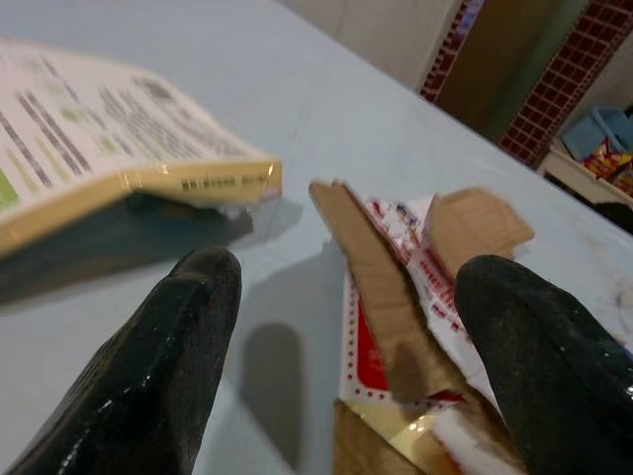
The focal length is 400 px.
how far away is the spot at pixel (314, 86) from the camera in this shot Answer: roughly 36.9 cm
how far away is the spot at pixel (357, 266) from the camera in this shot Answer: roughly 11.6 cm
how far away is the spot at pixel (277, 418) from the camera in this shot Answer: roughly 11.6 cm
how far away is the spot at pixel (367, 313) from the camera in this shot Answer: roughly 11.1 cm
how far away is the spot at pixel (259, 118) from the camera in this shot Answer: roughly 27.6 cm
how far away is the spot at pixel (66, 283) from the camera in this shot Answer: roughly 13.0 cm
